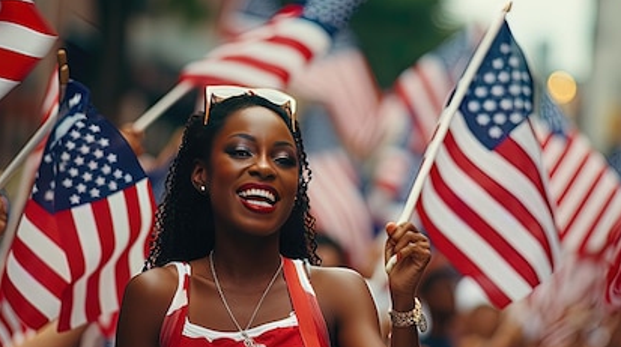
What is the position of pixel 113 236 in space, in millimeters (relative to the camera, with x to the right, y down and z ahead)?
(-824, 264, 7194)

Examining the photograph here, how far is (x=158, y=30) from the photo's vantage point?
4259 cm

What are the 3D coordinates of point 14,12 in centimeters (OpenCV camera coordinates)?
(-108, -59, 631)

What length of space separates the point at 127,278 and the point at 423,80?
23.4 feet

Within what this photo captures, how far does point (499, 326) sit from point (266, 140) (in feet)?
28.1

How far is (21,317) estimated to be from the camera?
722 cm

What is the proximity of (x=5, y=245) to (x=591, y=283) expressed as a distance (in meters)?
9.40

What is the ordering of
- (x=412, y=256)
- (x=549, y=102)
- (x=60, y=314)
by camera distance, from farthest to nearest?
(x=549, y=102) → (x=60, y=314) → (x=412, y=256)

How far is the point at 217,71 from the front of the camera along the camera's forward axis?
9582 millimetres

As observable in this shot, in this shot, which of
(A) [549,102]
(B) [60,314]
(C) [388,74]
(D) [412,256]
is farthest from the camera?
(C) [388,74]

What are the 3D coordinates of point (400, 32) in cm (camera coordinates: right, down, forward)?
(240, -376, 4572)

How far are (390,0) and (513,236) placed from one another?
1481 inches

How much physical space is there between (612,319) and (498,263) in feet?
23.2

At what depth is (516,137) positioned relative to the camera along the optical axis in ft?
25.9

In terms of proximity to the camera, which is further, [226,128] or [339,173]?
[339,173]

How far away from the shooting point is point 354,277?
5318 millimetres

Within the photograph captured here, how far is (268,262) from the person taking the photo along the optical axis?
5.31 m

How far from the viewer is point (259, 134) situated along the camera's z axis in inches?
209

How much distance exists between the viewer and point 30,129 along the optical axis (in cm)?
3096

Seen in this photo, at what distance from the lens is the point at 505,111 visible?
25.8ft

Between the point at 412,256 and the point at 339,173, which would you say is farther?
the point at 339,173

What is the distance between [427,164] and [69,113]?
5.10 ft

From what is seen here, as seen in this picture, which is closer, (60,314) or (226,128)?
(226,128)
